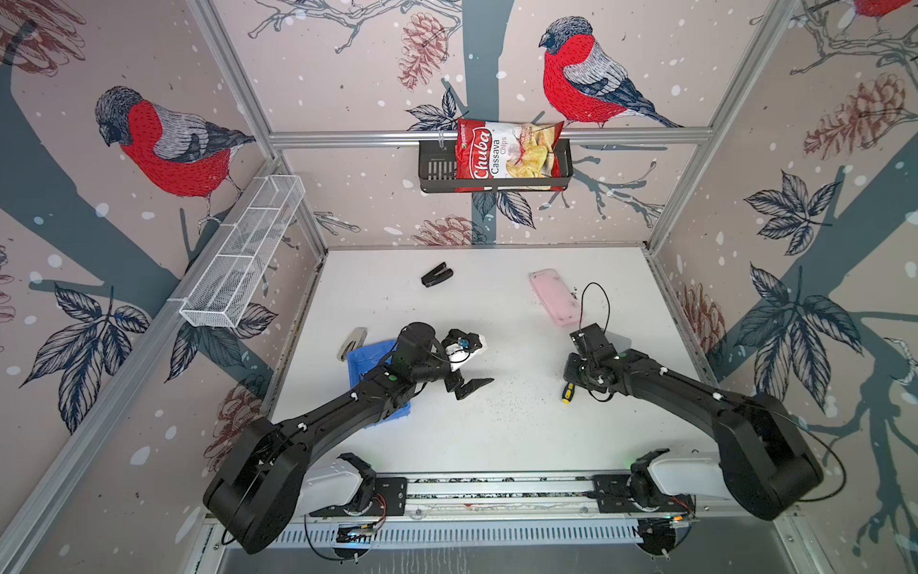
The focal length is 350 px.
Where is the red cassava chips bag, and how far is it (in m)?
(485, 150), 0.892 m
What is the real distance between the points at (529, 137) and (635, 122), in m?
0.324
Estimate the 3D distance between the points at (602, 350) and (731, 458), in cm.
28.6
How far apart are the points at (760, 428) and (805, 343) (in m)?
0.365
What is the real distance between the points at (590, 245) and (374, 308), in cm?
78.8
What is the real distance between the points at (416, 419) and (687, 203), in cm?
103.3
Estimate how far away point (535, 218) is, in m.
1.208
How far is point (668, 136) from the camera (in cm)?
93.9
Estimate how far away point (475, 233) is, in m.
1.239
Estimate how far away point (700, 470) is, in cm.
52.7
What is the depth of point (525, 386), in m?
0.909
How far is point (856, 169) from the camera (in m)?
0.602
